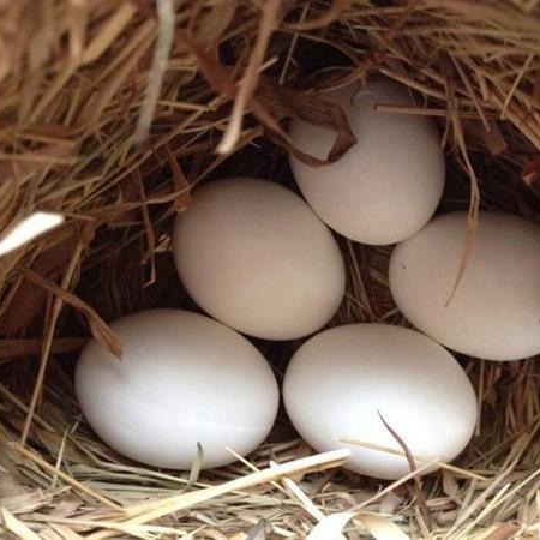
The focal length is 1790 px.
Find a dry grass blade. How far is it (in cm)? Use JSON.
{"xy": [415, 481], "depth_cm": 48.7}
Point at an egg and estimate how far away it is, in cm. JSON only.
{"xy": [178, 391], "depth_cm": 48.1}
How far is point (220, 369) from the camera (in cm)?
48.9
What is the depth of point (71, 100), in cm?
40.9
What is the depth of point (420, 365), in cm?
49.7
